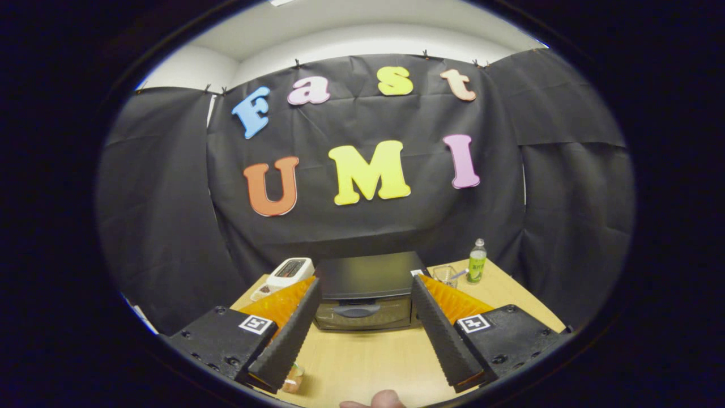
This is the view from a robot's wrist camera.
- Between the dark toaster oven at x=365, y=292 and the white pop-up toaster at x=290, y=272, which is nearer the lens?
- the dark toaster oven
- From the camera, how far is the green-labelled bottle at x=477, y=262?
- ~509 mm
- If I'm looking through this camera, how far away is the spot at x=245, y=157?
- ~754 mm
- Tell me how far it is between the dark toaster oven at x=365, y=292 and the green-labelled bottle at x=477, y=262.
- ~397 mm
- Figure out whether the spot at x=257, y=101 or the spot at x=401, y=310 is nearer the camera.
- the spot at x=401, y=310
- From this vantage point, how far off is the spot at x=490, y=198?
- ~767 mm
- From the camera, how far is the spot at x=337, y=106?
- ~731 mm
